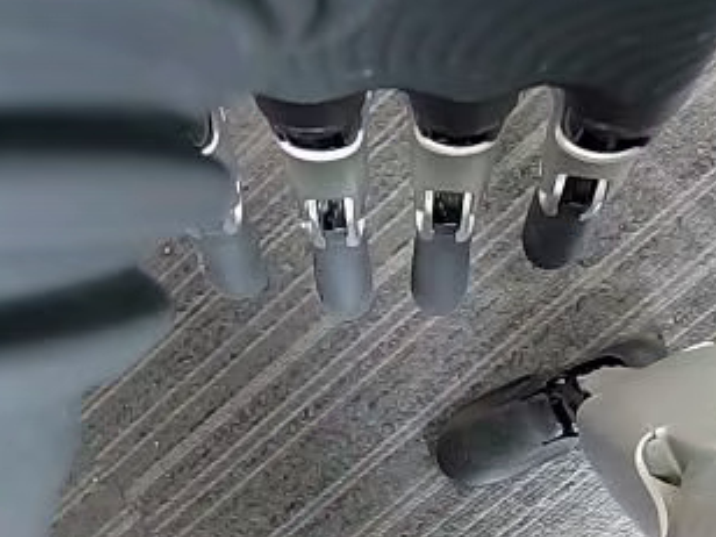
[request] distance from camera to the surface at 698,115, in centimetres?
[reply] 55.2 cm.
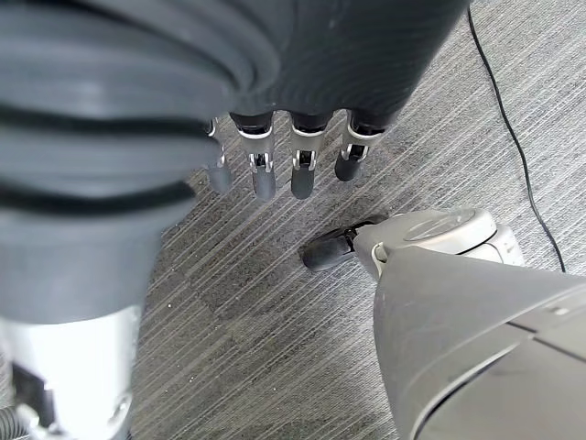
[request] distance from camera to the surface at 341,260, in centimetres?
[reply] 56.1 cm.
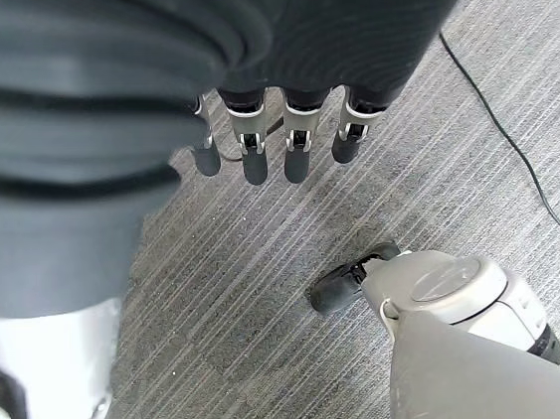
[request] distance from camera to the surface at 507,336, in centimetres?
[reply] 22.1 cm.
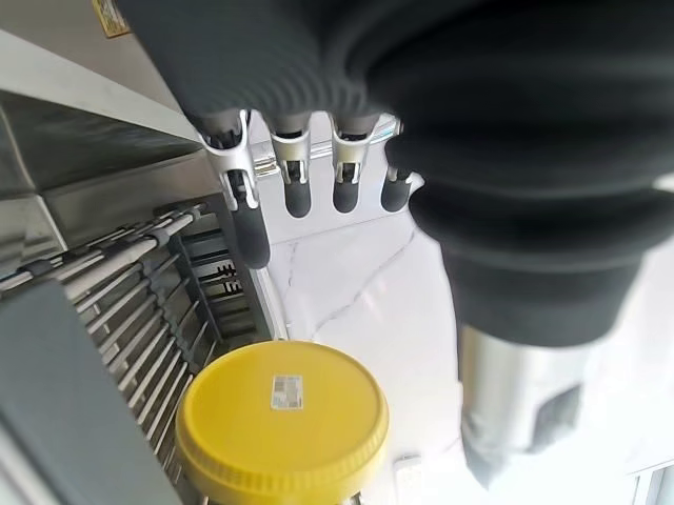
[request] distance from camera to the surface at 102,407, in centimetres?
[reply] 10.4 cm.
